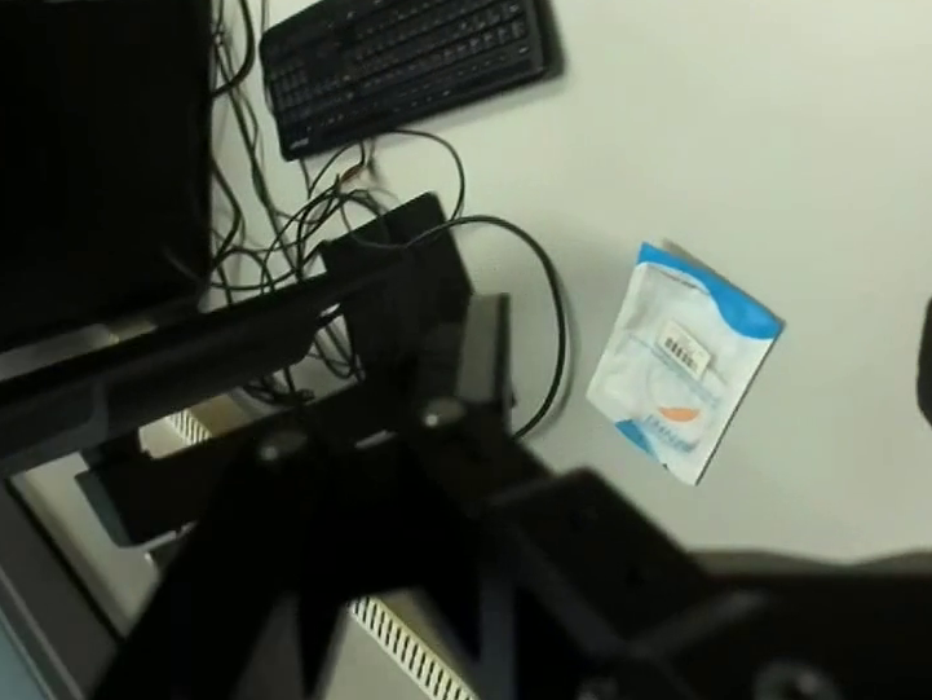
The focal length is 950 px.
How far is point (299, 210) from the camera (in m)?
1.171
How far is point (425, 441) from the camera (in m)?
0.117
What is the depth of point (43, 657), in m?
0.968
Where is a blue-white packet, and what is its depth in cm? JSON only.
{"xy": [684, 365], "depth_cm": 80.9}
